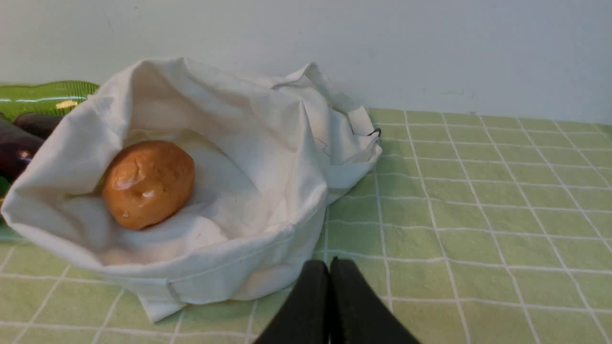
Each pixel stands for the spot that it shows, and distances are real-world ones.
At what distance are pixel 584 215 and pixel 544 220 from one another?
4.5 cm

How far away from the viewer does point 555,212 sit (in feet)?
1.339

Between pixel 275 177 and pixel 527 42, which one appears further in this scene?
pixel 527 42

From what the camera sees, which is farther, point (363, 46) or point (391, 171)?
point (363, 46)

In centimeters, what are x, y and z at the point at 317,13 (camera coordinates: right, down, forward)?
(1.4, -19.0, 50.9)

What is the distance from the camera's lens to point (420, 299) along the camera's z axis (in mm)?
314

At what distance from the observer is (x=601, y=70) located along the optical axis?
0.528 metres

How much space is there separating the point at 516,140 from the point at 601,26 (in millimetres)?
157

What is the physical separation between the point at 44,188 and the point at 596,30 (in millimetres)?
575

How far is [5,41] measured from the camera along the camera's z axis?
55.9cm

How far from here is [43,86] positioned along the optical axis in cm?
49.7

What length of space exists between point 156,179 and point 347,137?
0.636 feet

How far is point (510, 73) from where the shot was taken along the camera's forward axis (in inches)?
21.25

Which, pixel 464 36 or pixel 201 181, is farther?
pixel 464 36

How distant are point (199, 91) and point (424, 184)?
23.2cm

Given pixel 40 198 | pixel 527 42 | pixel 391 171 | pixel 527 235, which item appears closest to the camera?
pixel 40 198

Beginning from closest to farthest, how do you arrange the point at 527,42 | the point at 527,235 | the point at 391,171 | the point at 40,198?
the point at 40,198, the point at 527,235, the point at 391,171, the point at 527,42

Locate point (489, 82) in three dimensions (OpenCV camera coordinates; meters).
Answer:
(0.232, -0.118, 0.549)

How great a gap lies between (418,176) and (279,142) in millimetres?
156

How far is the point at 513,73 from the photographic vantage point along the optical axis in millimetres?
539

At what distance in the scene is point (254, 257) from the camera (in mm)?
272

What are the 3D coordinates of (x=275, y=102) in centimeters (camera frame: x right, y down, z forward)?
(-2.4, -5.8, 34.0)

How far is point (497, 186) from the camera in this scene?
1.432ft
